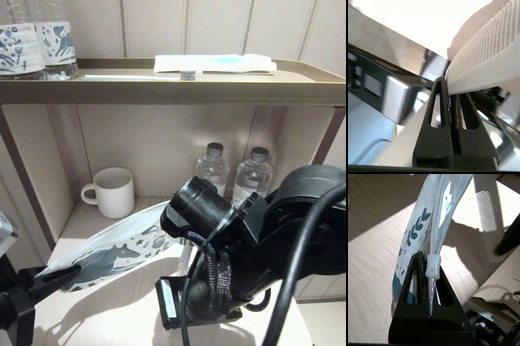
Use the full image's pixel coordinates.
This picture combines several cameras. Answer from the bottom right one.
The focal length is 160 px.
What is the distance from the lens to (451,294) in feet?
0.30

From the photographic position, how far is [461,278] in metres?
0.26

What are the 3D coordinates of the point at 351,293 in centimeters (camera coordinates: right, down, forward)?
(-12.3, 5.0, 21.6)

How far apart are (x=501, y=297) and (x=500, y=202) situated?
0.81 metres

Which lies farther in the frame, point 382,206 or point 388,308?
point 382,206

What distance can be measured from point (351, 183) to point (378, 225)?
0.450 feet

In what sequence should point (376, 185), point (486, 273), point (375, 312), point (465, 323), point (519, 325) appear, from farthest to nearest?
1. point (519, 325)
2. point (376, 185)
3. point (486, 273)
4. point (375, 312)
5. point (465, 323)

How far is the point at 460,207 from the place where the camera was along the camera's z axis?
34.0 cm

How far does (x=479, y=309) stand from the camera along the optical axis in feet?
2.37

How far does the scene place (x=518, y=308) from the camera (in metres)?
0.99

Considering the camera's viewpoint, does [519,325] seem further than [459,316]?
Yes

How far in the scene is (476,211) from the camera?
1.122 ft

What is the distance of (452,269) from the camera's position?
265mm

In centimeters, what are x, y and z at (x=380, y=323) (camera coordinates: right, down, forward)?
(-7.5, 8.9, 20.6)

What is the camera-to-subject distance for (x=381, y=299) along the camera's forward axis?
8.69 inches

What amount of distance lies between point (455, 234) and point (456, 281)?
95mm

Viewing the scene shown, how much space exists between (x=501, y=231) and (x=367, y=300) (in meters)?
0.28
